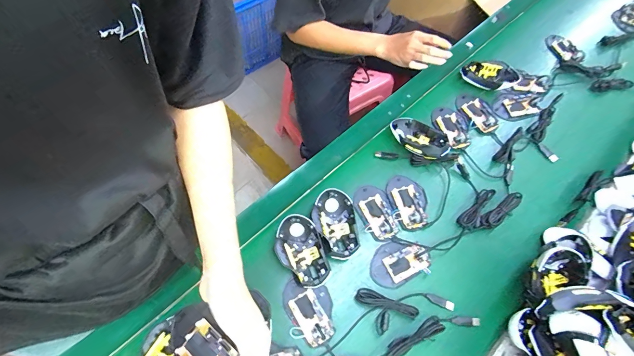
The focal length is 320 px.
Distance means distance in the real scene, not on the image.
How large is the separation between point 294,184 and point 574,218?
57.1 centimetres

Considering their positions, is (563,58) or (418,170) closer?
(418,170)

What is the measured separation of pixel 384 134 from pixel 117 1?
1.787ft

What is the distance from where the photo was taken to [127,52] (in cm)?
23.1

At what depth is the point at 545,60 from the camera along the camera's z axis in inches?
32.66

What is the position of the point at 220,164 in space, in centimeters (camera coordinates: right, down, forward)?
(-11.1, -1.5, 37.1)

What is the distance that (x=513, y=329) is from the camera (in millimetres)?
497

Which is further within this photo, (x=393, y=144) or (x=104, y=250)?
(x=393, y=144)

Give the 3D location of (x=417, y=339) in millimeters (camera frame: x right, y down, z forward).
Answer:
(157, 253, 500)

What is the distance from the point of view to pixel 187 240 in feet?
1.321

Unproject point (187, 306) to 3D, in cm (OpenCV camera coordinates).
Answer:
(-19.5, 19.4, 48.2)

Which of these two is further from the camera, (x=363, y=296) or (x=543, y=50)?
(x=543, y=50)

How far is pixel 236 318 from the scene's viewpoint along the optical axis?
12.94 inches

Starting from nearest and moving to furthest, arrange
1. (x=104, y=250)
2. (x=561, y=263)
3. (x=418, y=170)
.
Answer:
1. (x=104, y=250)
2. (x=561, y=263)
3. (x=418, y=170)

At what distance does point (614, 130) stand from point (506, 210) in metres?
0.408

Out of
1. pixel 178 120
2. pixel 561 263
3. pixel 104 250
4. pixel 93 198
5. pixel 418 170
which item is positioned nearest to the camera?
pixel 93 198

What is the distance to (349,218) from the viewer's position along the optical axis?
0.577m

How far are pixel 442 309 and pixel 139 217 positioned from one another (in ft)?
1.560

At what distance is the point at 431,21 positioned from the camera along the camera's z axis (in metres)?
1.043

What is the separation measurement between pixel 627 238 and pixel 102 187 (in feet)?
2.480

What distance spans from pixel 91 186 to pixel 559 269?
2.043 feet

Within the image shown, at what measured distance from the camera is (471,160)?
2.174 ft

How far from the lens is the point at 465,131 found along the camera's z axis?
679 millimetres
